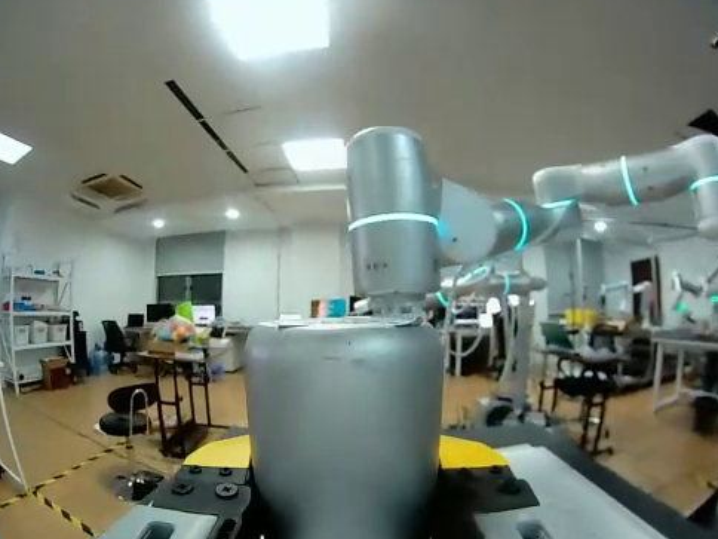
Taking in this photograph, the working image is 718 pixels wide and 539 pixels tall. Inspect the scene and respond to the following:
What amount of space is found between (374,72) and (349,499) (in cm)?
235.7

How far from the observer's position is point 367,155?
1.065 ft

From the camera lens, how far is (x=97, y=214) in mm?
3540

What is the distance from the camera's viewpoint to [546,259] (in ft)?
15.307

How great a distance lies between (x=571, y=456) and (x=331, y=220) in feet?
15.667

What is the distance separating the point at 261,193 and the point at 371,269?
3900 millimetres

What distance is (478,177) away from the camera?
3.539 meters

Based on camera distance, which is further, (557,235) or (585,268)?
(585,268)

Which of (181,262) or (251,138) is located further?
(181,262)

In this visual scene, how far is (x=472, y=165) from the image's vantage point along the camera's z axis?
3291 mm

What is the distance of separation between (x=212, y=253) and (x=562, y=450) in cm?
526.1

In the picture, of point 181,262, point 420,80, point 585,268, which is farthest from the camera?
point 181,262

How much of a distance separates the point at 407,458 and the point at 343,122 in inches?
112.24

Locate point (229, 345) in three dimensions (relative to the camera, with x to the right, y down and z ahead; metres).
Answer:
(-1.016, 0.576, 2.256)

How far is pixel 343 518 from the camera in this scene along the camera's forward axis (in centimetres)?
5.7

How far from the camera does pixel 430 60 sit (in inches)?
68.83

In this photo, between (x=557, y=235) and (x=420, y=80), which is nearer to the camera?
(x=557, y=235)

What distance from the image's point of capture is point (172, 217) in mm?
4220

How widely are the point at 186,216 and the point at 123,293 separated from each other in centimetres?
187.0

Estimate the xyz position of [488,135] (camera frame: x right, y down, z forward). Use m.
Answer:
(1.237, -1.309, 2.651)

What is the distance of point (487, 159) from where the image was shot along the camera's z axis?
122.66 inches

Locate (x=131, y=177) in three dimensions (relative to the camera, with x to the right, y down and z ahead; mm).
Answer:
(-2675, -1182, 2911)

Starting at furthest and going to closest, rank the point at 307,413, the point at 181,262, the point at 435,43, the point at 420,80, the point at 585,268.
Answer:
the point at 181,262, the point at 585,268, the point at 420,80, the point at 435,43, the point at 307,413
